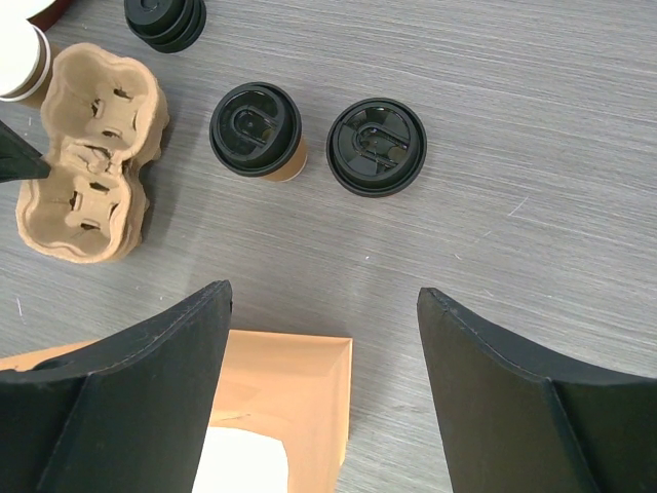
What's the approach-axis offset to the black-lidded coffee cup at <377, 138> from the fingertips? 21.4 cm
Which way must you shift to be aligned with the black-lidded coffee cup at <377, 138>: left or right? right
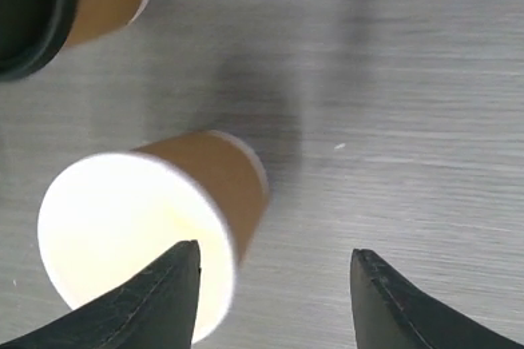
What's the approach-axis offset to the cup at <115, 209> from the fingertips? 4.5 cm
Which way must you shift to be aligned with the cup at <115, 209>: left or right? left
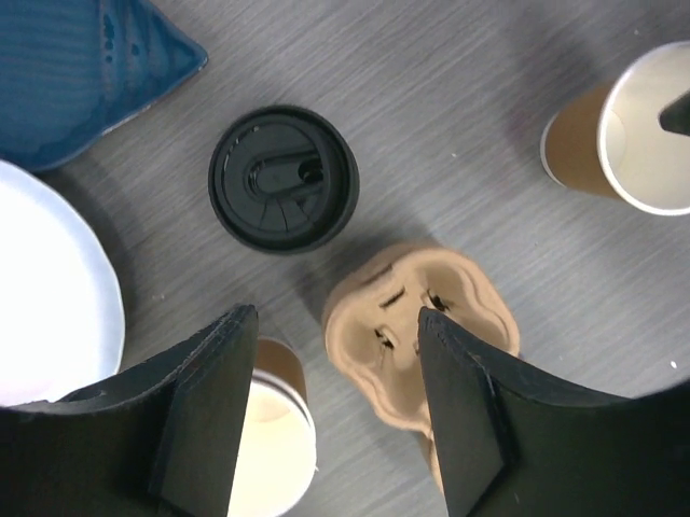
What's the approach-axis offset to the brown cardboard cup carrier at <399, 282> from the fingertips? 6.5 cm
Which way must you shift to be aligned with the brown cardboard cup carrier at <399, 282>: left or right? right
